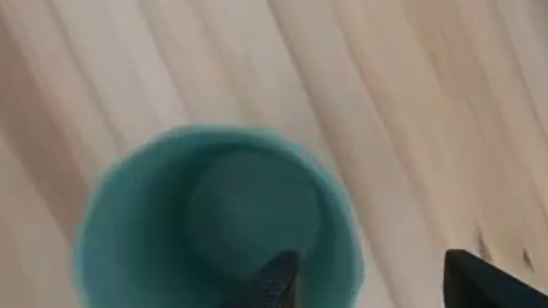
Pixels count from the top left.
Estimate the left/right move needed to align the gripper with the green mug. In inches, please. Best guess: 2.5 inches to the left.
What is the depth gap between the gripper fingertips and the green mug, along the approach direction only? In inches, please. That'd be 5.7 inches.
